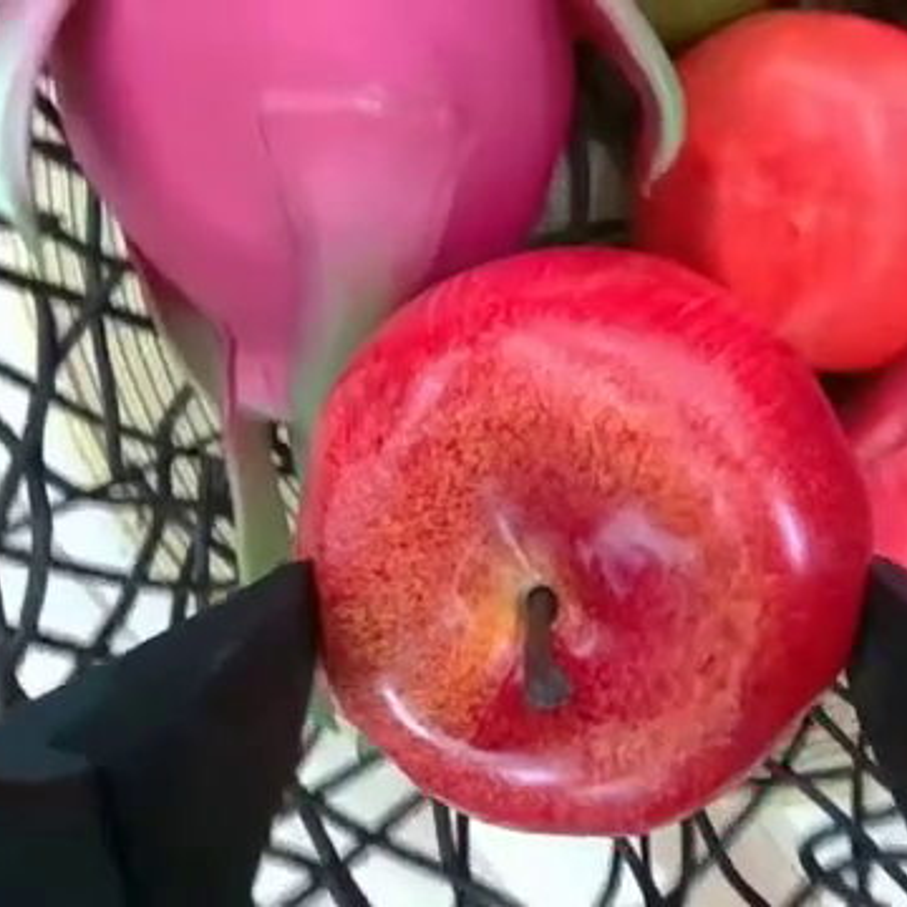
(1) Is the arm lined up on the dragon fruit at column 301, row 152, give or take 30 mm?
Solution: Nope.
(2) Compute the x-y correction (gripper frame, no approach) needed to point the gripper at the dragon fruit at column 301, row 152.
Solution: 4 cm left / 6 cm up.
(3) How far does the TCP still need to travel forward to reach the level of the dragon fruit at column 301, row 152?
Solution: 2 cm.
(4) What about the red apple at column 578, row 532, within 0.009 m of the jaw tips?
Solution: Nope.
